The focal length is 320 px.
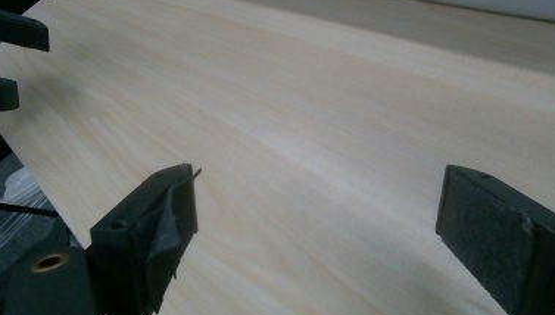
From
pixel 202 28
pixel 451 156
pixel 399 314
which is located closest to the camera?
pixel 399 314

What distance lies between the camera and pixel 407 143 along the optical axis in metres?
0.161

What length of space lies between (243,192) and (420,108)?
0.347 ft

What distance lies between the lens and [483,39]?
0.177m

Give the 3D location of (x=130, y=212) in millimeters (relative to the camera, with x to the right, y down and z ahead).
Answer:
(-32, 12, 70)

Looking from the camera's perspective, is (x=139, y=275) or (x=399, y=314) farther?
(x=399, y=314)

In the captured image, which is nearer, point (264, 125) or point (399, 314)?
point (399, 314)

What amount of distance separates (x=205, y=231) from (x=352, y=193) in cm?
8.0

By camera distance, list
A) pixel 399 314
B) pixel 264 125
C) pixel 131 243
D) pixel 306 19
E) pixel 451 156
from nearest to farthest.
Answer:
1. pixel 131 243
2. pixel 399 314
3. pixel 451 156
4. pixel 264 125
5. pixel 306 19

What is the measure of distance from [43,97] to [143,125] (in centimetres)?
13.5

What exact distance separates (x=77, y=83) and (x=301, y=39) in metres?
0.206

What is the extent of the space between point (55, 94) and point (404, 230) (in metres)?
0.309

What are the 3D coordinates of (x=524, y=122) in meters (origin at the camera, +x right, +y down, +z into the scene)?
(0.117, -0.016, 0.147)

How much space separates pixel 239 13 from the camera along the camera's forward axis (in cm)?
26.5

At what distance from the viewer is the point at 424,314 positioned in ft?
0.403

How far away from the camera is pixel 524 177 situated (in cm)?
13.6

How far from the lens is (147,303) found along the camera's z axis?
0.070m

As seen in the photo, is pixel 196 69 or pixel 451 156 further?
pixel 196 69

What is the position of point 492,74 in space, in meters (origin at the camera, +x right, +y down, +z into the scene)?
(0.114, -0.044, 0.165)

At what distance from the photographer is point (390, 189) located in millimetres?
152

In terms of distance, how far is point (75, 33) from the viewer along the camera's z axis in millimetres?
341

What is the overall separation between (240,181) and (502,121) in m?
0.137

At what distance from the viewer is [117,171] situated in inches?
8.53
